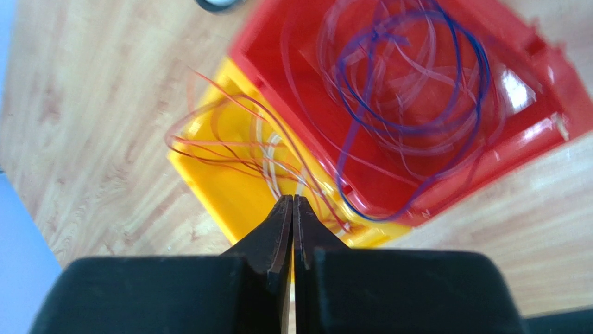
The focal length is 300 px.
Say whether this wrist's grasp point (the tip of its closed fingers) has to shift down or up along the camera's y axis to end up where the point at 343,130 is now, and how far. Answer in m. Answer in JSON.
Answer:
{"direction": "up", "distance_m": 0.042}

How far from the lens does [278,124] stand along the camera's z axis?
19.8cm

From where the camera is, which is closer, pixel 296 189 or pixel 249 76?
pixel 249 76

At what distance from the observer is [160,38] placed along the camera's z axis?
13.64 inches

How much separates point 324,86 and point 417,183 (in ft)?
0.338

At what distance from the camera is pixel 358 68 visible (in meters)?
0.232

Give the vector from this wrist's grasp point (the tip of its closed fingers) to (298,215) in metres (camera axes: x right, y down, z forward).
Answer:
(0.003, 0.001, -0.039)

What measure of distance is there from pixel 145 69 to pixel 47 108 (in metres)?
0.324

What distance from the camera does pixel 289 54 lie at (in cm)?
22.4

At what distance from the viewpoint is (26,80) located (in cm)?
56.3

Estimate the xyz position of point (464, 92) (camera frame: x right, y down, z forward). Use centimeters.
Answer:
(11.7, -5.0, 20.3)

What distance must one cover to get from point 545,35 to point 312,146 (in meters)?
0.154

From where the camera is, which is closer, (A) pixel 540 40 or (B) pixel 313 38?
(A) pixel 540 40

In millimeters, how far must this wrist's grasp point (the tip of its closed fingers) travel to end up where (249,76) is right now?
96

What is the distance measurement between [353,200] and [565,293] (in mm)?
173

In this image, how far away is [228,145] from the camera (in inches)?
11.35

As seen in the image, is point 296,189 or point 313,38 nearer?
point 313,38

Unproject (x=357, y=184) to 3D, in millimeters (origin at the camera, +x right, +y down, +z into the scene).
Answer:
(40, 12, 184)

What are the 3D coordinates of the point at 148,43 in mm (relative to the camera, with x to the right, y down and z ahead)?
(-174, -148, 358)

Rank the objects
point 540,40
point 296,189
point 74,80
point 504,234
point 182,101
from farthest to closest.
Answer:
1. point 74,80
2. point 182,101
3. point 296,189
4. point 504,234
5. point 540,40

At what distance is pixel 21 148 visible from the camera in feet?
2.238

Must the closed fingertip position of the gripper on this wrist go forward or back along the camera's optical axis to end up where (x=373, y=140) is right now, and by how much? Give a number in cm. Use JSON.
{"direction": "forward", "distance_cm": 7.9}

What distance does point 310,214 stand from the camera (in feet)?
0.369

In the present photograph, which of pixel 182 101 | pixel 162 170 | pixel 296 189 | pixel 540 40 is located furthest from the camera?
pixel 162 170

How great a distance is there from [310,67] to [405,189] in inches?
4.76

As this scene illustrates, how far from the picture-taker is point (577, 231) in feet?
0.644

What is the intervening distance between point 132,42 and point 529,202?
0.442m
